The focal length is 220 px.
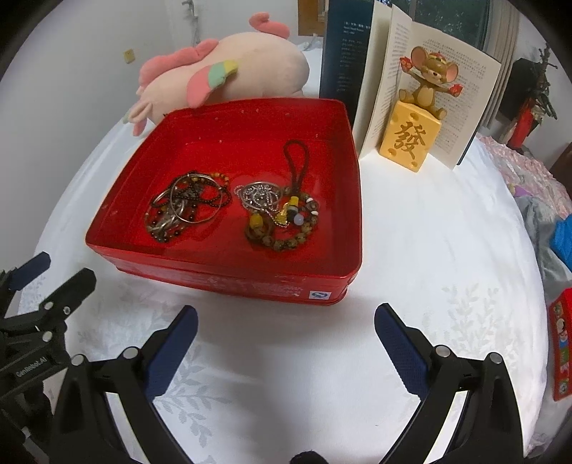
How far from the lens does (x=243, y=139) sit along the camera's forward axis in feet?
0.97

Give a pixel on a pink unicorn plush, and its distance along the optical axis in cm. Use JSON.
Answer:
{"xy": [229, 75], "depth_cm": 22.9}

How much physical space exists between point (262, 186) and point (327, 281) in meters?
0.15

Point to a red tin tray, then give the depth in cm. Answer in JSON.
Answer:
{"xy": [250, 129], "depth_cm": 28.0}

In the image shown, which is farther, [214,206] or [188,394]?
[214,206]

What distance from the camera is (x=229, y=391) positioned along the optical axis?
14.6 centimetres

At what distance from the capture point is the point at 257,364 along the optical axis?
157 mm

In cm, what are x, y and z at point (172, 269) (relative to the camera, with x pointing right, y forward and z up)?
(-8.4, 14.7, -1.9)

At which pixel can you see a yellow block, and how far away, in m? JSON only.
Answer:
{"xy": [415, 132], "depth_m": 0.219}

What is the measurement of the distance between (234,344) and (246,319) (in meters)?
0.02

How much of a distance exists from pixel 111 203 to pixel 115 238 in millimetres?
40

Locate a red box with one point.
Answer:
[561,343]

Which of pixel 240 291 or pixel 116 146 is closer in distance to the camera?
pixel 240 291

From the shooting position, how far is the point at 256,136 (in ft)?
0.95

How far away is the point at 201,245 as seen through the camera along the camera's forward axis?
21.6cm

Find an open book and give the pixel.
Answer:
(472,77)

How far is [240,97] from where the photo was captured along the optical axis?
0.872 ft

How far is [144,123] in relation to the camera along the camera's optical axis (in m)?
0.29

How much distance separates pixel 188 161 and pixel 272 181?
0.14m

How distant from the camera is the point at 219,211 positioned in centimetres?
23.5

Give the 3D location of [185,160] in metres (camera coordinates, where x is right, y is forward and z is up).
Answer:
(-0.150, 0.288, 0.124)

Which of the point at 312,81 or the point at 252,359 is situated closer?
the point at 252,359
